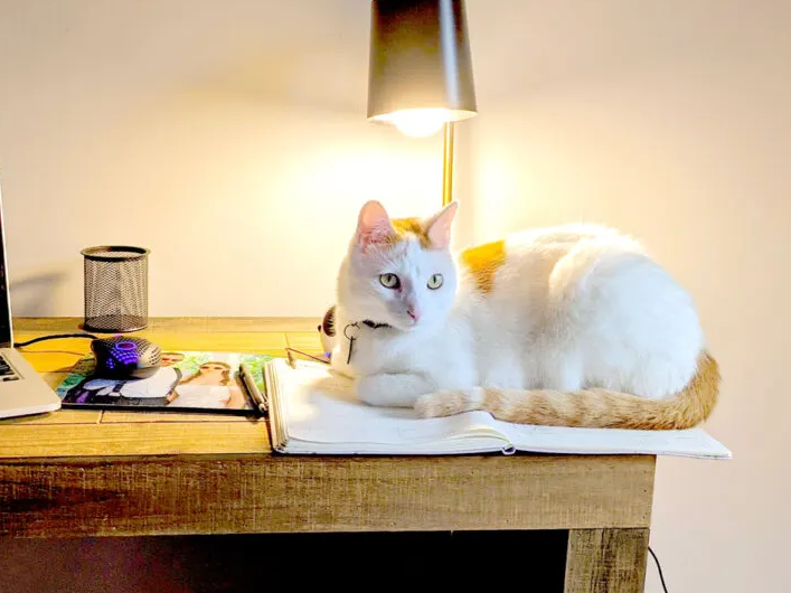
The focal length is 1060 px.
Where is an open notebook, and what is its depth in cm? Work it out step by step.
Location: (398, 432)
Endpoints: (272, 411), (728, 455)
Size in pixels = sqrt((728 - 272)**2 + (455 - 411)**2) = 458 px
Actual size ~ 39.3 cm
Distance = focal length * actual size / size in pixels = 1060 * 39.3 / 458 = 91.0 cm
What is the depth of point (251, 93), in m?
1.293
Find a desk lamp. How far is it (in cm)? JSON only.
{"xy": [422, 65], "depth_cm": 112.1}
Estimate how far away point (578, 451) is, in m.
0.886
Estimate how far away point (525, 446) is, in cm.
88.4
